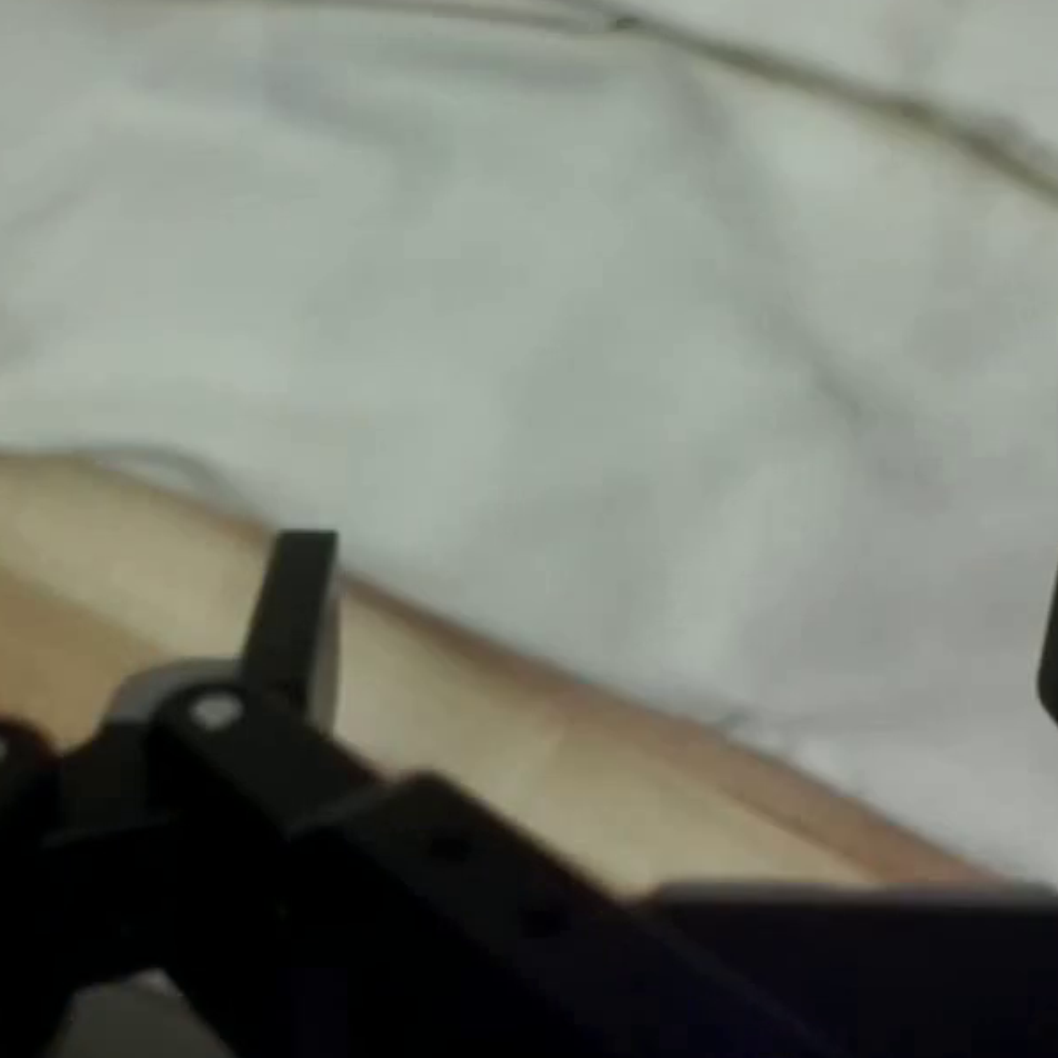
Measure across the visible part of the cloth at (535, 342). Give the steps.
True size: about 10.9 cm
Edges: (443, 612), (643, 27)
Size in pixels = sqrt((643 - 443)^2 + (612 - 27)^2) = 618 px
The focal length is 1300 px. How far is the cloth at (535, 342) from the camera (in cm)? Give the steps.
Distance = focal length * true size / size in pixels = 1300 * 10.9 / 618 = 22.9 cm
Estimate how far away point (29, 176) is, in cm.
22.8
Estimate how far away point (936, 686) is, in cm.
23.1
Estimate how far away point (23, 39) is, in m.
0.223
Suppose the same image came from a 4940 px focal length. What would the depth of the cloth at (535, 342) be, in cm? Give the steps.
Distance = focal length * true size / size in pixels = 4940 * 10.9 / 618 = 87.1 cm
